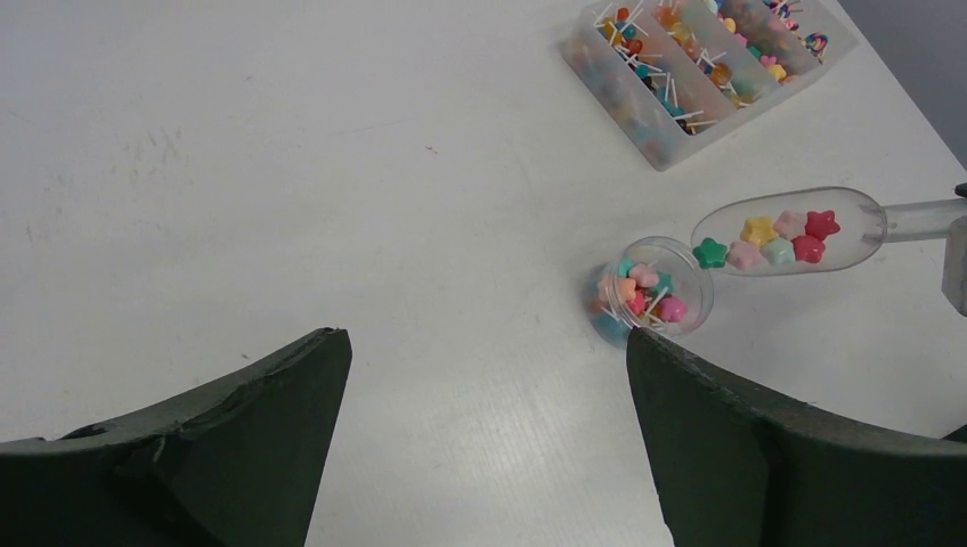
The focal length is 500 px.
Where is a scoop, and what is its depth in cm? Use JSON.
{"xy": [875, 225], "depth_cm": 31.8}
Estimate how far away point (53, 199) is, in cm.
38.3
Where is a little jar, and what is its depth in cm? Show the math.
Position in the image: (656, 261)
Edge pixels: (619, 255), (676, 335)
Size in pixels = sqrt((676 - 619)**2 + (335 - 255)**2) = 98 px
Physical size ~ 7.8 cm
Depth = focal length * physical size / size in pixels = 500 * 7.8 / 98 = 39.8 cm
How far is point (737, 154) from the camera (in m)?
0.53
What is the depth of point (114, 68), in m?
0.43
